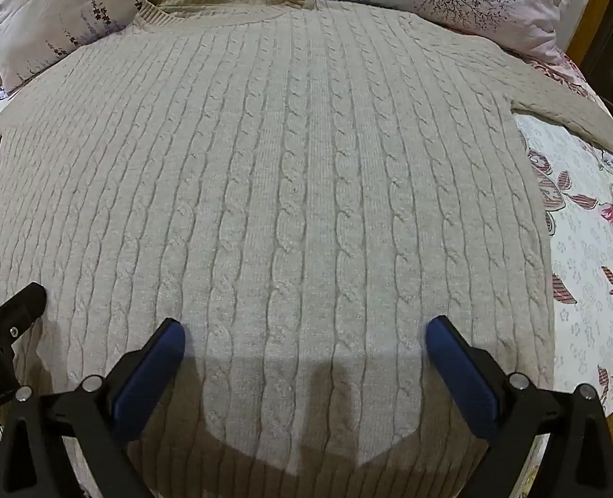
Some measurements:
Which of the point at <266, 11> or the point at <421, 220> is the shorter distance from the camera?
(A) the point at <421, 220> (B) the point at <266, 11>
A
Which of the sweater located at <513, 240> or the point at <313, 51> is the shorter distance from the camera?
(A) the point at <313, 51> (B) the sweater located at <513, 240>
B
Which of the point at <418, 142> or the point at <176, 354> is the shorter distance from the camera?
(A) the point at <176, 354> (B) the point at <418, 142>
A
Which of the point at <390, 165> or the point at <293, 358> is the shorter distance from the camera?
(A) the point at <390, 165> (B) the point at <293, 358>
B
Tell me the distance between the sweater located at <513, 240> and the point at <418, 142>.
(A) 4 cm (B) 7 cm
B
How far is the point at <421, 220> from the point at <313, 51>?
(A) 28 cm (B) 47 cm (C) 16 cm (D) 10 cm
C
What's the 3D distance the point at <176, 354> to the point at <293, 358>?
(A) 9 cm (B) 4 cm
B
